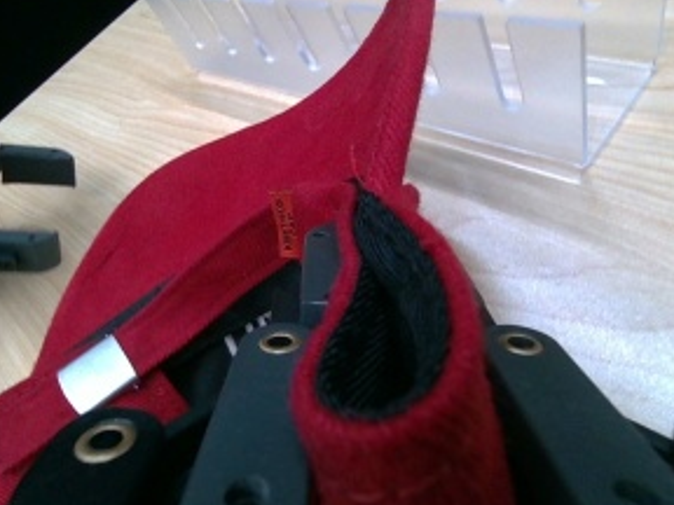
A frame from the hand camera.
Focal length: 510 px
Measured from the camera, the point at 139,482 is 2.2 in away.
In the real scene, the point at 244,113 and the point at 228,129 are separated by 0.6 in, point to point.
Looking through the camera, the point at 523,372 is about 2.8 in away.
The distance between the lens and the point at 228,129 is 12.5 in.
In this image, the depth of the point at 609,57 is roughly 8.9 in.
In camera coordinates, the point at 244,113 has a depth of 12.6 in.
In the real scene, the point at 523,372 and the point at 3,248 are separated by 10.1 in, point to point.
